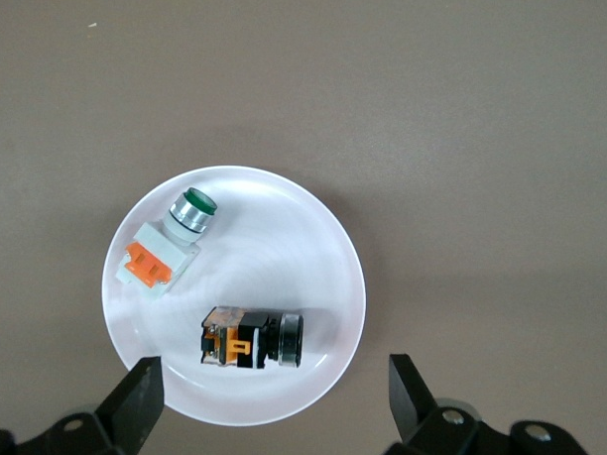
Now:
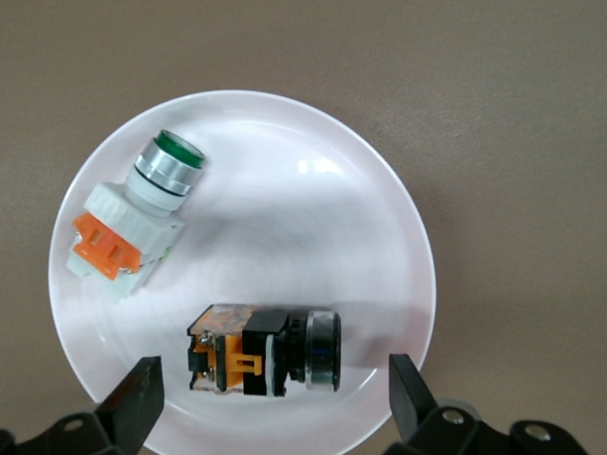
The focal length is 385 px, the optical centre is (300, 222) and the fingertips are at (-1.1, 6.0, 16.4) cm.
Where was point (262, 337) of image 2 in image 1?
[251, 329]
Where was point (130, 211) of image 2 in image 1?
[165, 242]
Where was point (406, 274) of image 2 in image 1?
[348, 291]
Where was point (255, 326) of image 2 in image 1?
[246, 322]
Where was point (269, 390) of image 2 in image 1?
[254, 364]
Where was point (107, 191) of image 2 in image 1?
[150, 228]
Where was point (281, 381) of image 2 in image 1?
[262, 359]
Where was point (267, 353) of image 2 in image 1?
[254, 340]
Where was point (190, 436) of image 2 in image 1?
[197, 398]
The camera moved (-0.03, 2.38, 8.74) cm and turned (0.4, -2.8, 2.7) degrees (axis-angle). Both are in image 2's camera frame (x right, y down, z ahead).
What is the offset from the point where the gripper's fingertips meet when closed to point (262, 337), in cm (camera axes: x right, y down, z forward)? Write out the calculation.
In image 1: (251, 329)
Lens distortion: small
Corrected for the turn = (251, 329) rotated by (-0.4, 2.8, -2.7) degrees = (275, 333)
Disparity in x = 275 - 262 = 13 px
Pixels from centre = 275 - 300 = -25 px
Depth = (focal length * move right - pixels from centre * move ahead) / disparity = (385 * (-0.03) - (-25) * 8.74) / 13 = (-11.55 - (-218.5)) / 13 = 206.95 / 13 = 15.9 cm
Right of the camera = (x - centre x) * depth / focal length = (262 - 300) * 15.9 / 385 = -1.6 cm
Down from the camera = (y - centre y) * depth / focal length = (337 - 222) * 15.9 / 385 = 4.7 cm
From the fingertips = (right, down, depth) - fingertips = (-1.6, 4.7, 15.9) - (-1.1, 6.0, 16.4) = (-0.5, -1.3, -0.5) cm
Between the fingers? maybe
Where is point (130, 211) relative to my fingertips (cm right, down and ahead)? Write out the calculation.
In image 1: (165, 242)
Lens distortion: small
Corrected for the turn = (165, 242) rotated by (-0.4, 2.8, -2.7) degrees = (187, 250)
Disparity in x = 187 - 130 = 57 px
Pixels from centre = 187 - 300 = -113 px
Depth = (focal length * move right - pixels from centre * move ahead) / disparity = (385 * (-0.03) - (-113) * 8.74) / 57 = (-11.55 - (-987.62)) / 57 = 976.07 / 57 = 17.1 cm
Right of the camera = (x - centre x) * depth / focal length = (130 - 300) * 17.1 / 385 = -7.6 cm
Down from the camera = (y - centre y) * depth / focal length = (211 - 222) * 17.1 / 385 = -0.5 cm
From the fingertips = (right, down, depth) - fingertips = (-7.6, -0.5, 17.1) - (-1.1, 6.0, 16.4) = (-6.5, -6.5, 0.7) cm
Between the fingers? no
